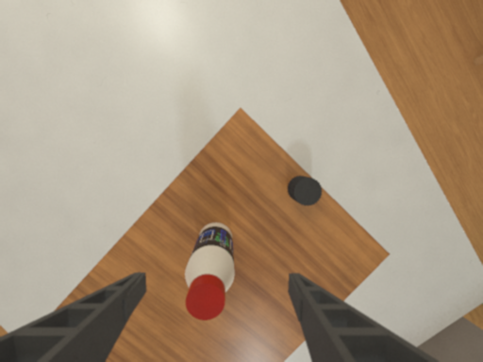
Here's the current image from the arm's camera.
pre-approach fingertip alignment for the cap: right 3.6 inches, up 1.0 inches
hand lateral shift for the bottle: left 0.5 inches
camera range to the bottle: 6.6 inches
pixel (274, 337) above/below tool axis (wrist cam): down 7.7 inches
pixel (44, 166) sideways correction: left 9.0 inches
